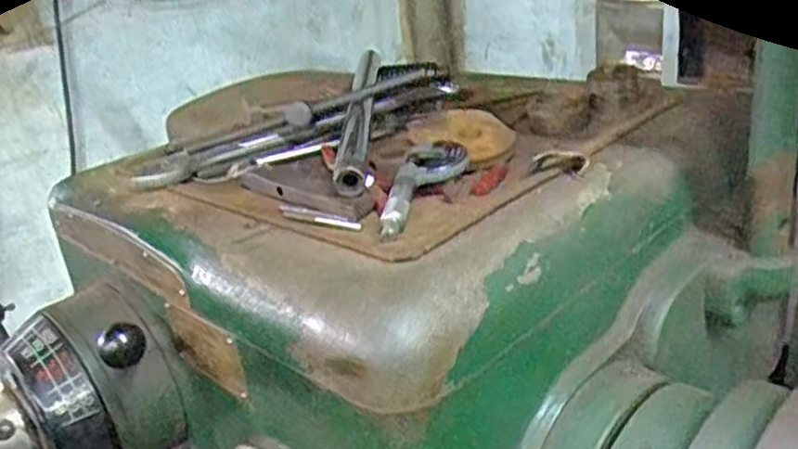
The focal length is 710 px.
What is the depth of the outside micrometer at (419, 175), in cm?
52.4
